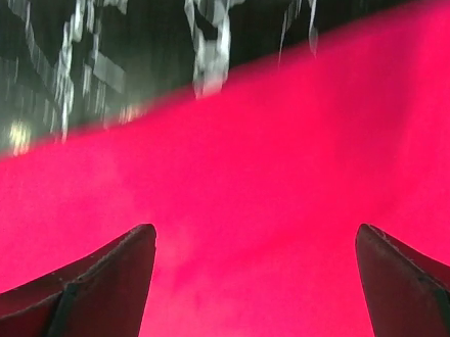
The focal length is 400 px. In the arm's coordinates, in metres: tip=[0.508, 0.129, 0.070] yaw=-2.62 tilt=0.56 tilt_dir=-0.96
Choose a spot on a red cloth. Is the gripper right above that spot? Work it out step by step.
Red cloth: pixel (401, 132)
Spot straight below the gripper: (261, 186)
Offset right in the image ≈ 0.067 m
Offset up in the image ≈ 0.028 m
Image right, in the arm's axes = (cos(yaw), sin(yaw)) = (cos(-2.62), sin(-2.62)) = (-0.867, -0.498)
Image up, in the arm's axes = (-sin(yaw), cos(yaw)) = (0.498, -0.867)
Move = offset right * image right + offset up * image up = 0.067 * (-0.867, -0.498) + 0.028 * (0.498, -0.867) = (-0.044, -0.058) m
Target = tip + move = (0.508, 0.129) + (-0.044, -0.058) = (0.464, 0.071) m
Length of the move = sqrt((-0.044)^2 + (-0.058)^2) = 0.073 m
Lined up (within 0.02 m)? 0.073 >= 0.02, so no
